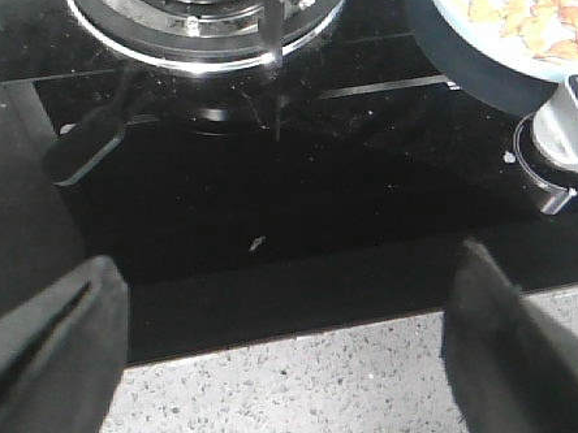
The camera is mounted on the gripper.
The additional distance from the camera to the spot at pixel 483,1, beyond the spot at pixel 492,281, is 26.9 centimeters.
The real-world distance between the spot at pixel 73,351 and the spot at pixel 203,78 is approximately 27.6 centimeters.
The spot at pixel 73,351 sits 9.1 centimeters from the camera.
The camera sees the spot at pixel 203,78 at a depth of 35.0 centimeters.
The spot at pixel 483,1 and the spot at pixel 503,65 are 4.2 centimeters apart.
